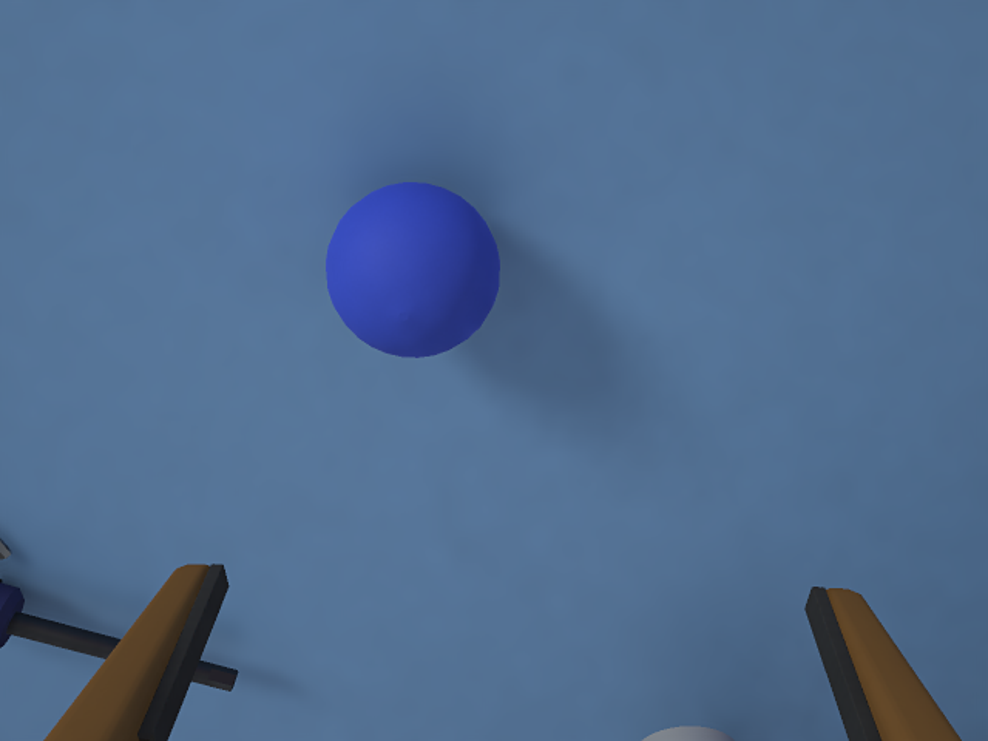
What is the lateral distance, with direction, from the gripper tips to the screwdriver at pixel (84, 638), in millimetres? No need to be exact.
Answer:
160 mm left
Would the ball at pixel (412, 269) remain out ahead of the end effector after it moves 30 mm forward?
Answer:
yes
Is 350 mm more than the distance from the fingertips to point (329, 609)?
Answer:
yes
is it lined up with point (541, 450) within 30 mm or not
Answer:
no
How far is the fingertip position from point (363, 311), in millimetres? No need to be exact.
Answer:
approx. 74 mm
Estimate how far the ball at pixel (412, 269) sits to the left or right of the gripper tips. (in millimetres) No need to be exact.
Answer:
24 mm left
